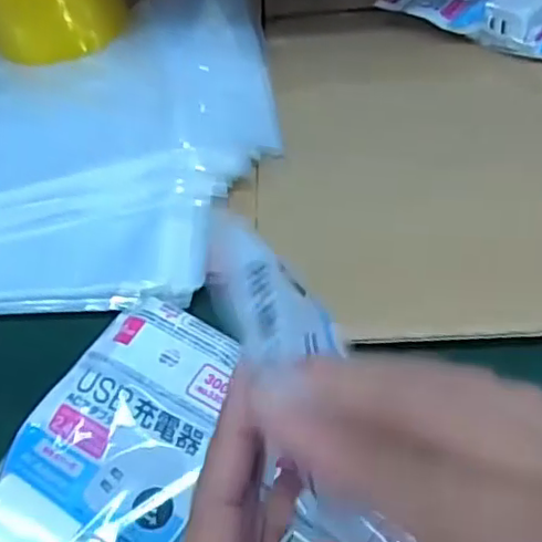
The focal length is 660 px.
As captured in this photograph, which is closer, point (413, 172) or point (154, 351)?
point (154, 351)

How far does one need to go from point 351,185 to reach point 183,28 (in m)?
0.175

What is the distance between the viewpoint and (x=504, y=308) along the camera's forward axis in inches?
19.34

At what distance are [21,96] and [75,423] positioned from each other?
0.951 feet

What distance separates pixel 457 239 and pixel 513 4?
0.176 m

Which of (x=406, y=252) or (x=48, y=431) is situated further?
(x=406, y=252)

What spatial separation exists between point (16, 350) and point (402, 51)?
0.436 metres

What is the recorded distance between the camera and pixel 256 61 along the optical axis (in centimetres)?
48.1

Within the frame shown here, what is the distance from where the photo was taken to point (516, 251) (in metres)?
0.493

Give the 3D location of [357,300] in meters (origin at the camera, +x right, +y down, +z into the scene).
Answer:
(0.068, 0.023, 0.508)

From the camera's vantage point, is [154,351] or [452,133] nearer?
[154,351]

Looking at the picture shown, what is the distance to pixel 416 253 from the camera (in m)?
0.511

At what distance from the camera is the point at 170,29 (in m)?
0.514

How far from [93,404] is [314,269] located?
0.780 ft

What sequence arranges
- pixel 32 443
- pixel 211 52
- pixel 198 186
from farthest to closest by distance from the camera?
pixel 211 52
pixel 198 186
pixel 32 443

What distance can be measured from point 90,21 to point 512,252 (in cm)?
36.6

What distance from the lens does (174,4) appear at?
1.763 ft

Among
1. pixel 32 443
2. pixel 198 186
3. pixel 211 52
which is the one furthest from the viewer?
pixel 211 52

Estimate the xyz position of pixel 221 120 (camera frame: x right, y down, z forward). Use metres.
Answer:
(-0.031, -0.099, 0.440)

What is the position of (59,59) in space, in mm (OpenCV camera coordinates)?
(-161, -162, 522)

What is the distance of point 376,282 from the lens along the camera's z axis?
510mm

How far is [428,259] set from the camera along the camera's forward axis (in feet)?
1.673

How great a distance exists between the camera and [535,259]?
19.12 inches
